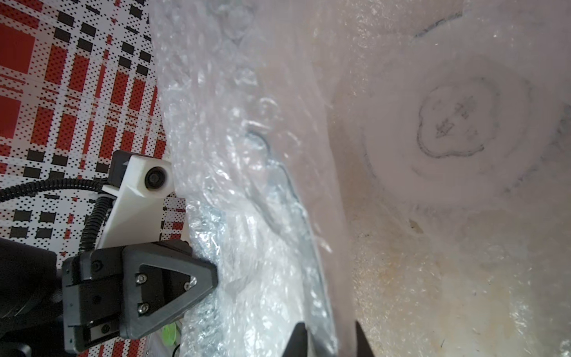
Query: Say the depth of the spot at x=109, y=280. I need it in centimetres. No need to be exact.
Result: 22 cm
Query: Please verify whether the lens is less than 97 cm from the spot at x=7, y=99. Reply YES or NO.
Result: YES
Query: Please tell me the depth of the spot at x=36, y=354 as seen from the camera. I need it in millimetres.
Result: 248 mm
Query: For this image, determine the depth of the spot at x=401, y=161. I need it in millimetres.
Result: 273 mm
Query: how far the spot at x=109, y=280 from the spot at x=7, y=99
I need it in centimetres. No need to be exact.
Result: 54 cm
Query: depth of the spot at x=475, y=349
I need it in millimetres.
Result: 193 mm
